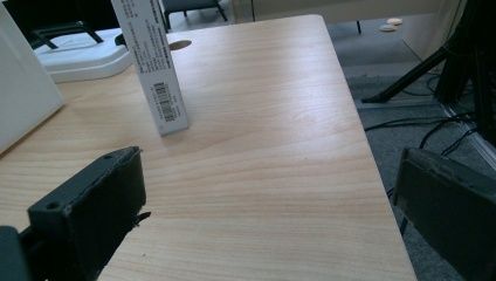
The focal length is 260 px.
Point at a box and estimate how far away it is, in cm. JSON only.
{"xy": [138, 13], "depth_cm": 17.4}
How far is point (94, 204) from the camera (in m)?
0.063
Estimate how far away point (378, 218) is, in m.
0.139
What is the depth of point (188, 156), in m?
0.205
